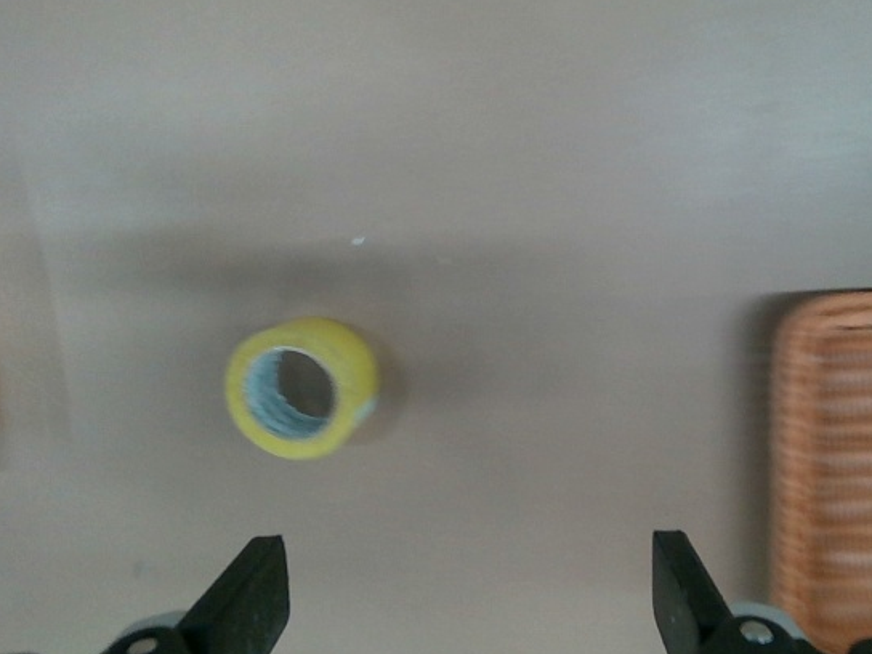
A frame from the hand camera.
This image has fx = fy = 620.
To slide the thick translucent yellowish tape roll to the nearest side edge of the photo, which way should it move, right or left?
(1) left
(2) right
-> 1
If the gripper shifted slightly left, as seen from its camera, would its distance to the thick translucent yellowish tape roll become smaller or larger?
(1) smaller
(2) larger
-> 1
